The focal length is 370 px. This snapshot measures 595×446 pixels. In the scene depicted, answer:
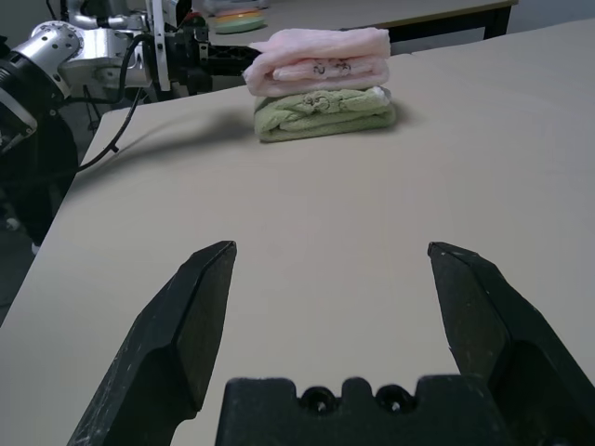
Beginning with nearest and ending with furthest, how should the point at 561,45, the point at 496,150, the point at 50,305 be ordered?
the point at 50,305 < the point at 496,150 < the point at 561,45

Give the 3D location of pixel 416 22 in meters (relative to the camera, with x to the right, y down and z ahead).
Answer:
(0.370, -0.603, 1.094)

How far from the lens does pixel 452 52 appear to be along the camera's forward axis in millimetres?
713

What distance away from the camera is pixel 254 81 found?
16.80 inches

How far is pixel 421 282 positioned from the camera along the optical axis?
231 mm

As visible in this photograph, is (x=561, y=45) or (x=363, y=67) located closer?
(x=363, y=67)

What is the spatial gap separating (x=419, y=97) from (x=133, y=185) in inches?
15.63

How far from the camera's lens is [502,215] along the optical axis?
28.1 centimetres

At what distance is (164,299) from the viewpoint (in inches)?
3.47

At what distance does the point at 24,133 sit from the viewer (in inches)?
14.19

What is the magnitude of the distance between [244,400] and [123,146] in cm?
45.9

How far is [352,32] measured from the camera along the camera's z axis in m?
0.413

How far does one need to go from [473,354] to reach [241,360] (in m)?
0.135

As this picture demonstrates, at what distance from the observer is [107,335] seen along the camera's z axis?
8.49 inches

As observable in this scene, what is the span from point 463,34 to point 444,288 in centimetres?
134.9

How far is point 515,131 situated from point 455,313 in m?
0.382

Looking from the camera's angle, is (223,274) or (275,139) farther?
(275,139)

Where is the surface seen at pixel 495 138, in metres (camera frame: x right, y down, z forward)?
(0.217, -0.091, 0.391)

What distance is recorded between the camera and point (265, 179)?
353 mm

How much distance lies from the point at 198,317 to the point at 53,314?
0.196 meters

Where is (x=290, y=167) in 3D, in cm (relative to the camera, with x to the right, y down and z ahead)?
(-0.2, -5.6, 37.0)

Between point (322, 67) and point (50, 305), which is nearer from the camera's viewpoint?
point (50, 305)

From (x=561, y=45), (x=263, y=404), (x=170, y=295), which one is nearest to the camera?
(x=263, y=404)
